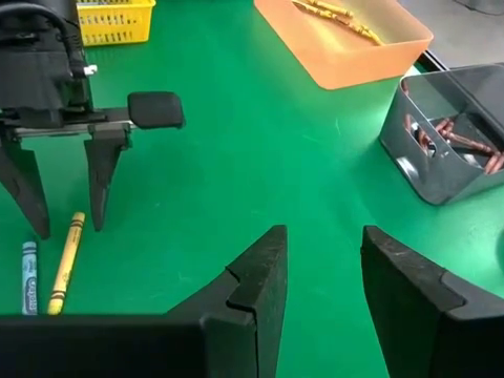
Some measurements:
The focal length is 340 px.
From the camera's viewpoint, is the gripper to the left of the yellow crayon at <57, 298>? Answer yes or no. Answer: No
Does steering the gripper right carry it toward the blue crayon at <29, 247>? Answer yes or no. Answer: No
